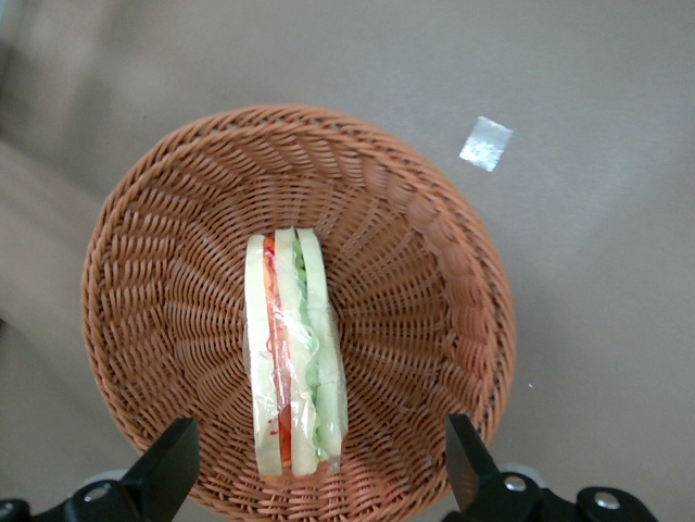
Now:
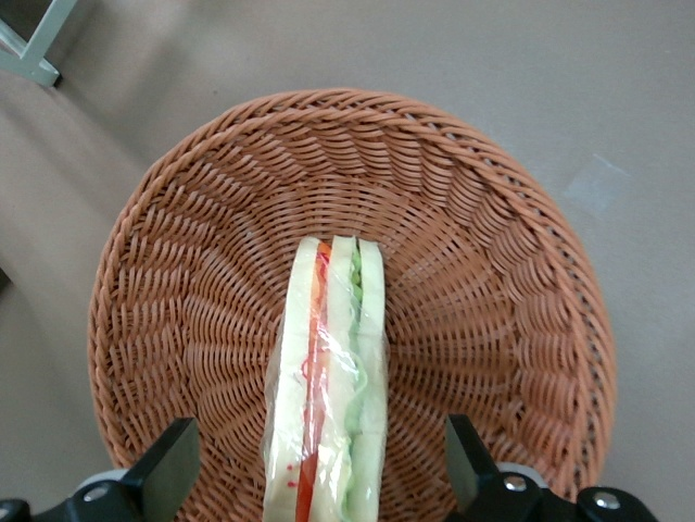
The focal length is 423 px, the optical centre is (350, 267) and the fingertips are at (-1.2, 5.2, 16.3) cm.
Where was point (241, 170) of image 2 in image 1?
[184, 188]
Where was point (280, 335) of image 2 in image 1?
[246, 323]
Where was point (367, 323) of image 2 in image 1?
[313, 298]
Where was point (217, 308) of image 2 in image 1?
[193, 308]
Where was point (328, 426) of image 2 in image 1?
[294, 385]
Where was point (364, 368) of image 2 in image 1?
[315, 335]
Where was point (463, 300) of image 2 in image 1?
[393, 261]
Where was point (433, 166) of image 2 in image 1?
[344, 157]
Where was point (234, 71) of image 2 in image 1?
[156, 95]
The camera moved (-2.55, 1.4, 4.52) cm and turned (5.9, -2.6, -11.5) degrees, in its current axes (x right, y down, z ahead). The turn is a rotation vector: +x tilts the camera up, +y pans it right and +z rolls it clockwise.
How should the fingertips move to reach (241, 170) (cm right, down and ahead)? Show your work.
Same point in image 1: (184, 188)
Lens distortion: small
Corrected for the turn = (184, 188) rotated by (-5.9, 2.6, 11.5) degrees = (222, 205)
Shift in y = 205 - 170 = 35 px
Pixels from centre = 205 - 267 = -62 px
Depth = (focal length * move down - pixels from centre * move ahead) / shift = (423 * 1.4 - (-62) * 4.52) / 35 = (592.2 - (-280.24)) / 35 = 872.44 / 35 = 24.9 cm
Right of the camera = (x - centre x) * depth / focal length = (241 - 350) * 24.9 / 423 = -6.4 cm
Down from the camera = (y - centre y) * depth / focal length = (170 - 267) * 24.9 / 423 = -5.7 cm
From the fingertips = (right, down, depth) - fingertips = (-6.4, -5.7, 24.9) - (-1.2, 5.2, 16.3) = (-5.2, -10.9, 8.6) cm
Is that point where the fingertips would close? no
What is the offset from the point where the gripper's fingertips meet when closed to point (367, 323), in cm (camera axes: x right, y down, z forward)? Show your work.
Same point in image 1: (313, 298)
Lens distortion: small
Corrected for the turn = (313, 298) rotated by (-5.9, 2.6, 11.5) degrees = (322, 336)
Shift in x = 322 - 367 = -45 px
Pixels from centre = 322 - 350 = -28 px
Depth = (focal length * move right - pixels from centre * move ahead) / shift = (423 * (-2.55) - (-28) * 4.52) / (-45) = (-1078.65 - (-126.56)) / (-45) = -952.09 / (-45) = 21.2 cm
Right of the camera = (x - centre x) * depth / focal length = (367 - 350) * 21.2 / 423 = 0.9 cm
Down from the camera = (y - centre y) * depth / focal length = (323 - 267) * 21.2 / 423 = 2.8 cm
From the fingertips = (right, down, depth) - fingertips = (0.9, 2.8, 21.2) - (-1.2, 5.2, 16.3) = (2.1, -2.4, 4.9) cm
Is that point where the fingertips would close? no
